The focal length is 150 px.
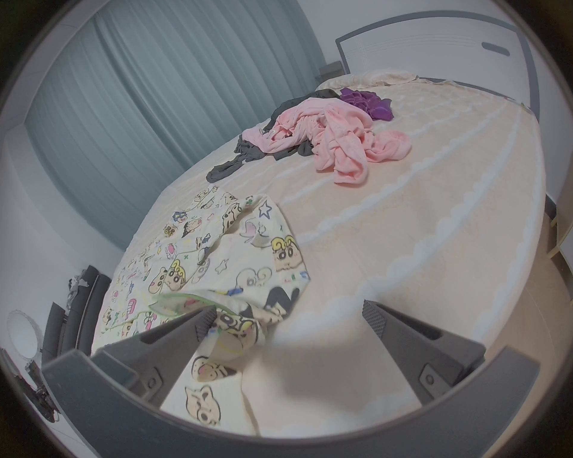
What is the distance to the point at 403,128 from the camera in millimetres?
227

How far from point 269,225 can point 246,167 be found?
0.293 metres

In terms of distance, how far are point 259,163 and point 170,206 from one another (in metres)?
0.442

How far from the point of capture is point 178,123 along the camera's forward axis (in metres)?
1.056

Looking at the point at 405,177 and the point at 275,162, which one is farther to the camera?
the point at 275,162

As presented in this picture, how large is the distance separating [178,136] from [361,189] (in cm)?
166.2

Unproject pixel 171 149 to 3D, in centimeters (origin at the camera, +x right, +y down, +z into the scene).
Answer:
(-110.0, -76.2, 116.7)

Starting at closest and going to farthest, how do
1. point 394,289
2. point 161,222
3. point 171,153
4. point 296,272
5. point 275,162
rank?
1. point 394,289
2. point 296,272
3. point 275,162
4. point 161,222
5. point 171,153

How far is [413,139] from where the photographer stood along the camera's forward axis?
0.635ft

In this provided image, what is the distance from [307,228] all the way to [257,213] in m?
0.071

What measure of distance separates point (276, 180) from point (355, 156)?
143mm

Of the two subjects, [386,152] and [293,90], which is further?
[293,90]

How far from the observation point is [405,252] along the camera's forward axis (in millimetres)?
107

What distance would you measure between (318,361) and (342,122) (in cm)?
27.1

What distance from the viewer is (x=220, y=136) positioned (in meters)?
1.263

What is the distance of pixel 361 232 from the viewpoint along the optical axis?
137 mm

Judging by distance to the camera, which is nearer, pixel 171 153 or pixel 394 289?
pixel 394 289

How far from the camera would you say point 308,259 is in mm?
141

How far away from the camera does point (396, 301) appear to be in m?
0.089

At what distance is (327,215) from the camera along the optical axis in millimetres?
168

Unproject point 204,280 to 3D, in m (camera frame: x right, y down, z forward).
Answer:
(-0.104, 0.066, 0.176)

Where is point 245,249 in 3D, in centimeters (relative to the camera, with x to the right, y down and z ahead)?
(-4.8, 2.4, 17.6)

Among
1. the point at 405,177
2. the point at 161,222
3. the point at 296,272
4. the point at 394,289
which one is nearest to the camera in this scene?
the point at 394,289
